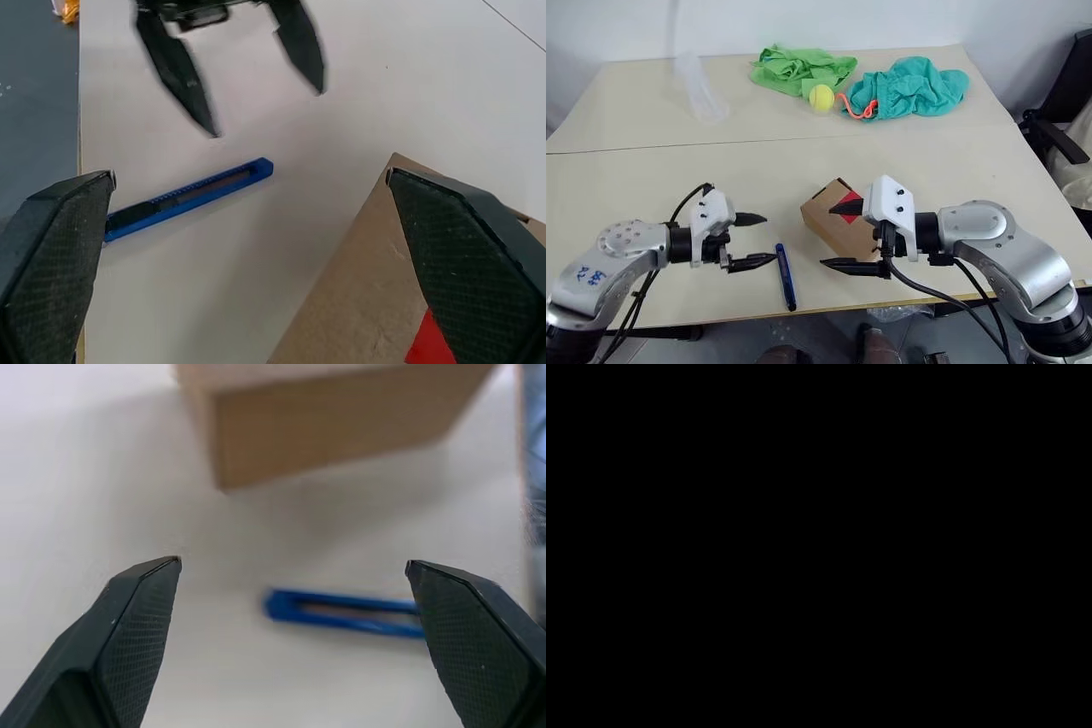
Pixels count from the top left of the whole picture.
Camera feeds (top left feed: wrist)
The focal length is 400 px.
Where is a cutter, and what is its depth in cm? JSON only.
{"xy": [189, 198], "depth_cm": 23.7}
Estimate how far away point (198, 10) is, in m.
0.227
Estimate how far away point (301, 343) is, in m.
0.142
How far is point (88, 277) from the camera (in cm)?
8.5
